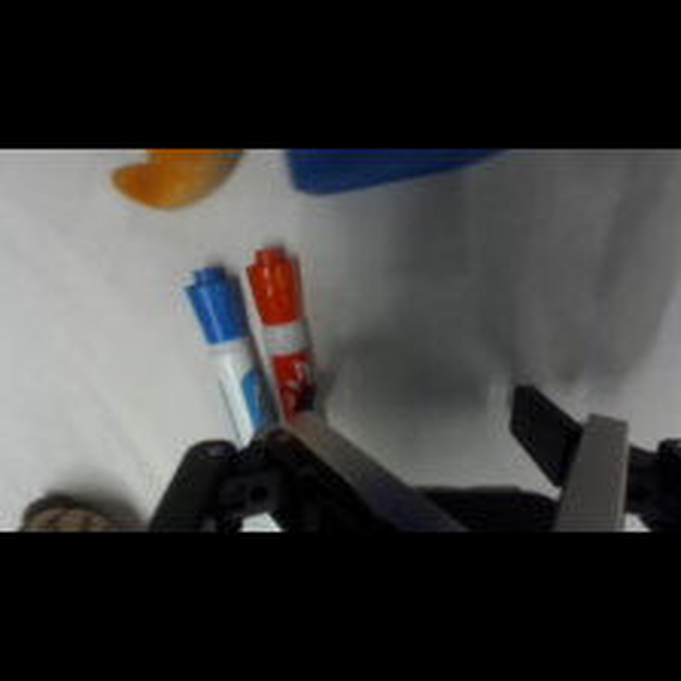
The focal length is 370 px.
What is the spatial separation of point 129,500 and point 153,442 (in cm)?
3.8

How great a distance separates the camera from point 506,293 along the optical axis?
141 mm

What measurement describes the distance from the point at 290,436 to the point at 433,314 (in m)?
0.07

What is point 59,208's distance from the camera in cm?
14.4

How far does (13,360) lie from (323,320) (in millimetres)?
142

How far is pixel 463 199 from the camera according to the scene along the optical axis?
0.436 ft

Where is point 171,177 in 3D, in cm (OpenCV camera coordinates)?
(-6.0, -5.9, 13.0)

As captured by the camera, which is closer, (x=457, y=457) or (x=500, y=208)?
(x=500, y=208)

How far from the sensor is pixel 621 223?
5.17 inches

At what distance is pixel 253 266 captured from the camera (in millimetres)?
140

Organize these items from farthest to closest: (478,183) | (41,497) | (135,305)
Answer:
(41,497), (135,305), (478,183)

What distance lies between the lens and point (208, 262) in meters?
0.15

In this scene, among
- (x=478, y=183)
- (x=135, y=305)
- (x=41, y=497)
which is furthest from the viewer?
(x=41, y=497)

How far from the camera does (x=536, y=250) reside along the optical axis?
13.6 cm

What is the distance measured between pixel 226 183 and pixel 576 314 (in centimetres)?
14.2

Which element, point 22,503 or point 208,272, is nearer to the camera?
point 208,272

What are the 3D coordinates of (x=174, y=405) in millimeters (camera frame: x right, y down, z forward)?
(-76, 28, 166)

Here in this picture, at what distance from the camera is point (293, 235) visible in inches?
5.53

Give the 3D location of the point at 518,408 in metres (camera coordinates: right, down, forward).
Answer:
(0.067, 0.024, 0.139)

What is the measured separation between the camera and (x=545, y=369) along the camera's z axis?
0.490 ft

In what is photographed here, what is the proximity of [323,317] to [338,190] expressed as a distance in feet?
0.16

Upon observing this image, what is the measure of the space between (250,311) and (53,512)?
144 millimetres

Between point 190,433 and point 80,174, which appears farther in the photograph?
point 190,433
